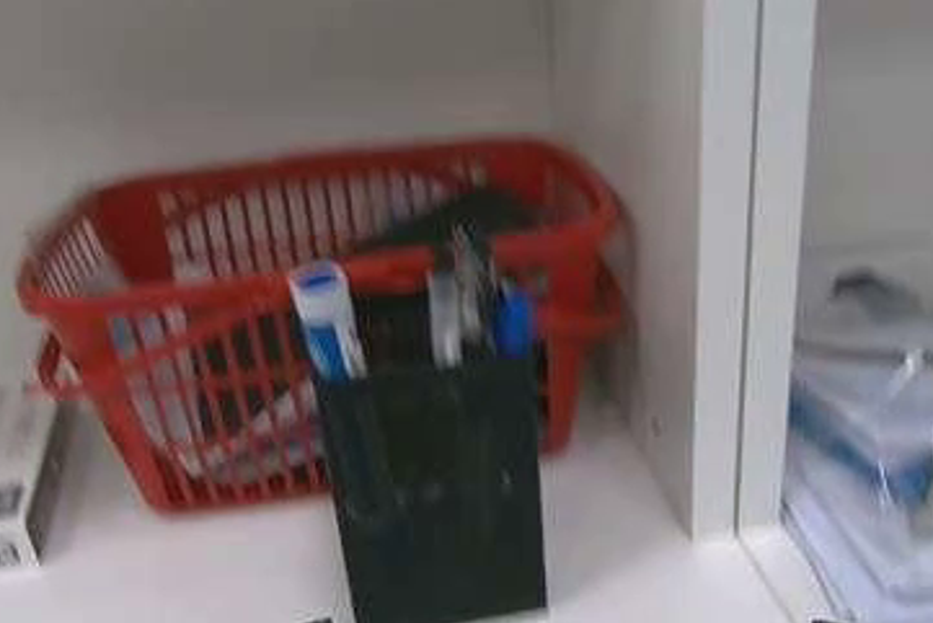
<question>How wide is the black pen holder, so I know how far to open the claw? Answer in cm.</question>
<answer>6.9 cm</answer>
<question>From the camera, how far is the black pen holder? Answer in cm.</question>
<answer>34.5 cm</answer>
